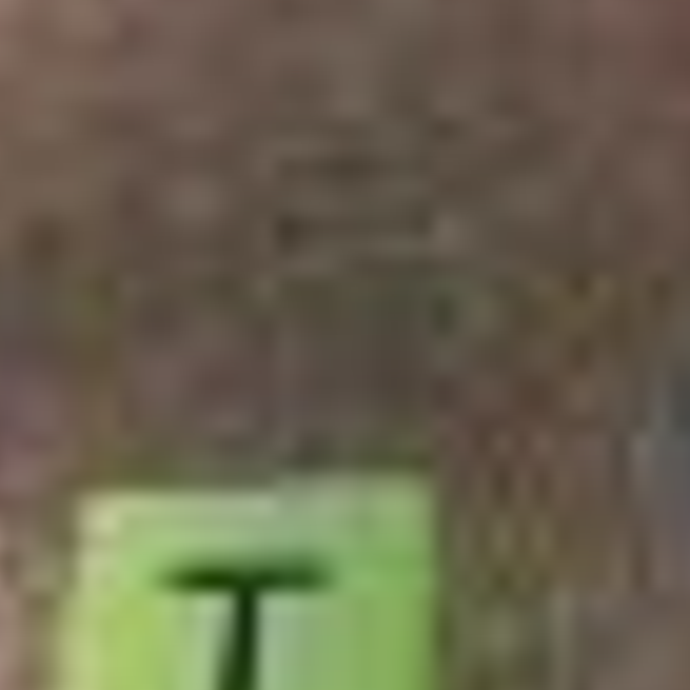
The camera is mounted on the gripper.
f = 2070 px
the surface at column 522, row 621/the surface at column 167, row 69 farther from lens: the surface at column 167, row 69
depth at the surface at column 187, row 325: 25.6 centimetres
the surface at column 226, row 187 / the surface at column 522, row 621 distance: 7.6 centimetres
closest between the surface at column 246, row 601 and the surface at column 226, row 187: the surface at column 246, row 601
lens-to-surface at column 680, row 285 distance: 25.0 centimetres
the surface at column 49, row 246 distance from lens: 26.8 centimetres
